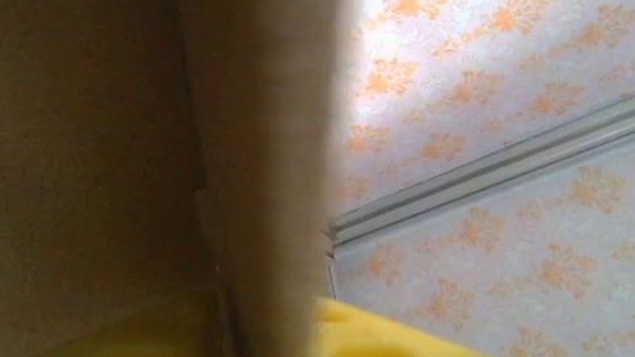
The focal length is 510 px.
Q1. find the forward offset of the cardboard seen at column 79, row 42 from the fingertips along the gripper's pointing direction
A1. Something like 1.1 in.

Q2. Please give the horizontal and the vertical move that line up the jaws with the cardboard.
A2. Adjust 1.3 in left and 1.7 in up.

